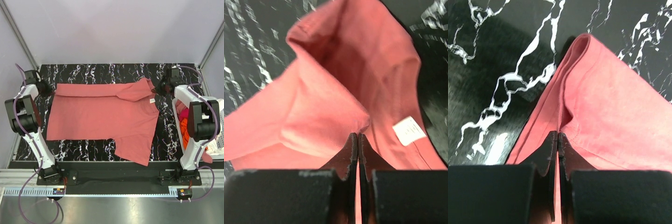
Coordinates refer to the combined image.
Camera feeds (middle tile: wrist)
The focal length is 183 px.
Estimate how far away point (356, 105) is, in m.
0.203
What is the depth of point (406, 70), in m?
0.189
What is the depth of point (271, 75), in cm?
32.9
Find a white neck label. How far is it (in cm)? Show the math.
Location: (409, 130)
Opposite edges: (402, 119), (414, 141)
Size in pixels = √((414 − 402)² + (141 − 119)²) = 25 px
Actual size ≈ 2.8 cm
Distance = focal length × actual size ÷ size in pixels = 183 × 2.8 ÷ 25 = 20.5 cm
